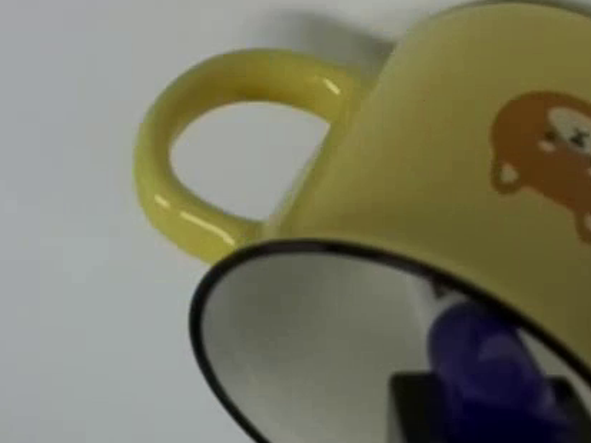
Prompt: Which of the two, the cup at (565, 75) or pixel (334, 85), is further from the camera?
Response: pixel (334, 85)

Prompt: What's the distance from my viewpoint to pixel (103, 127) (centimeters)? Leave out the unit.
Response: 33.8

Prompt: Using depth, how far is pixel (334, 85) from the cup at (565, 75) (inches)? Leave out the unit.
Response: 2.7

